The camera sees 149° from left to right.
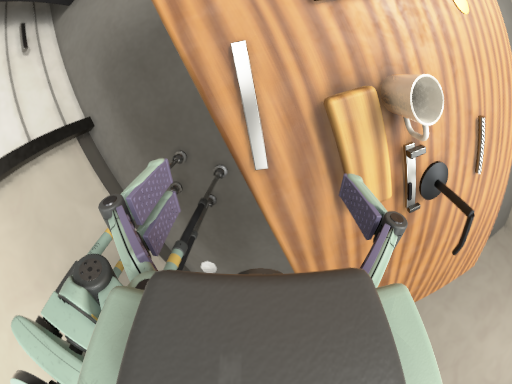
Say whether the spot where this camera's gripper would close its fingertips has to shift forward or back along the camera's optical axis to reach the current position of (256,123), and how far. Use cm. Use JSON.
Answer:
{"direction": "forward", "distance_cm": 16.5}

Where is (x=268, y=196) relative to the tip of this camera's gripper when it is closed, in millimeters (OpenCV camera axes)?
(23, 14, 241)

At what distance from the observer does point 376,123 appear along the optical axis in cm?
25.3

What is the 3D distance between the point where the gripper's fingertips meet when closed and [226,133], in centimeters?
21.3

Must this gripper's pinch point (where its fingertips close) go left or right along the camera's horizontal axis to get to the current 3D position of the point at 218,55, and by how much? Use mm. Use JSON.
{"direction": "left", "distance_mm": 60}

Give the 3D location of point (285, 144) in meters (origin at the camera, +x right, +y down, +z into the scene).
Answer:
(0.050, -0.080, 0.320)

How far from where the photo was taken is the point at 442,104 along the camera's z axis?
171mm

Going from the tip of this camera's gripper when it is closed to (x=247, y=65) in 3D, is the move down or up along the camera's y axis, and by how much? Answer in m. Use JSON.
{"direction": "up", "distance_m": 0.186}

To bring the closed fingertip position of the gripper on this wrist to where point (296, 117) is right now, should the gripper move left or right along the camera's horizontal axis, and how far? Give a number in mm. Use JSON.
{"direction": "right", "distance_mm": 64}

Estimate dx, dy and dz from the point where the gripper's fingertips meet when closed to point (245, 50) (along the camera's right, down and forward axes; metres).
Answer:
(-0.017, -0.207, 0.106)

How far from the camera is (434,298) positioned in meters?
1.68

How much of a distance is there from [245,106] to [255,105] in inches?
0.62

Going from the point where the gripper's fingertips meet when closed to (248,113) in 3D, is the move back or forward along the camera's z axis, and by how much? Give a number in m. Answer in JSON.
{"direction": "forward", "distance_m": 0.157}

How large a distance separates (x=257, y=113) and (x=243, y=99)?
1.24 inches

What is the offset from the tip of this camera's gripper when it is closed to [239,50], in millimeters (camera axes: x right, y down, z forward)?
(-26, -208, 106)

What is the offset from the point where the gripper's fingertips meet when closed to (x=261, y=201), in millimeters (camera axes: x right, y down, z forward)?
(10, 24, 248)

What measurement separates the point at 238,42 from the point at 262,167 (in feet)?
0.70

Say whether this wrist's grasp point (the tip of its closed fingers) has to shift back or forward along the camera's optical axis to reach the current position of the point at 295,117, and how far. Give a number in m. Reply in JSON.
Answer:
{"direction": "forward", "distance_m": 0.163}

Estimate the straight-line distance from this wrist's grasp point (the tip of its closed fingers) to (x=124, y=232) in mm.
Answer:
90

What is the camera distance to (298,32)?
22.3cm
